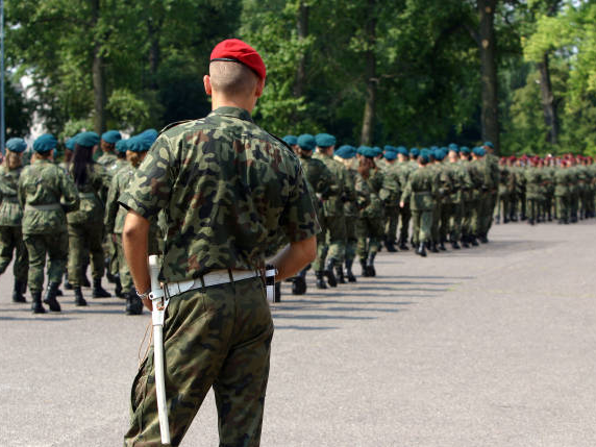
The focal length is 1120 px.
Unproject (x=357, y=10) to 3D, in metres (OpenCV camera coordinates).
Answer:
(2.20, -7.81, 41.13)

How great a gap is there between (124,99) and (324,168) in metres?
32.1

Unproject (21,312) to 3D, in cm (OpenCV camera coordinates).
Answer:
(-283, 91, 1146)

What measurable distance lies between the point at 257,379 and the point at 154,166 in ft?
2.72

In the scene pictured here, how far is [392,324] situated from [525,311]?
1.76 m

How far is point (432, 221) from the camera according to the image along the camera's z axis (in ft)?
65.7

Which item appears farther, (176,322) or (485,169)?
(485,169)

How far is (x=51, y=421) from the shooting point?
6.34 m

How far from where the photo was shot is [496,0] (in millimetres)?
37731

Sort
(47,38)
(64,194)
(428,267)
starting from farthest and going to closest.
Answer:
(47,38)
(428,267)
(64,194)

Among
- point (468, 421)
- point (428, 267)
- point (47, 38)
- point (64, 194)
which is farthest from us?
point (47, 38)

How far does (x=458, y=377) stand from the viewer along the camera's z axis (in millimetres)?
7690

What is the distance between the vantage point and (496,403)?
6.83 m

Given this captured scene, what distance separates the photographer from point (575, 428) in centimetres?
621

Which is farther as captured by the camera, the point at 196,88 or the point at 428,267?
the point at 196,88

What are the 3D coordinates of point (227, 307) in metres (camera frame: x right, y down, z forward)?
(-0.24, 0.29, 3.80)

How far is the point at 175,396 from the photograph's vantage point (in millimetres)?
3800

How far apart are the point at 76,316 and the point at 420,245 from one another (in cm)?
919

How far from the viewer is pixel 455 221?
21.4m

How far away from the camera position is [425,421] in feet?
20.8

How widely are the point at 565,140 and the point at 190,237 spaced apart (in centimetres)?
7426

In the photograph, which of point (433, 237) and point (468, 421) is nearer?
point (468, 421)

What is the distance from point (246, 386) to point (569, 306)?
8615 mm
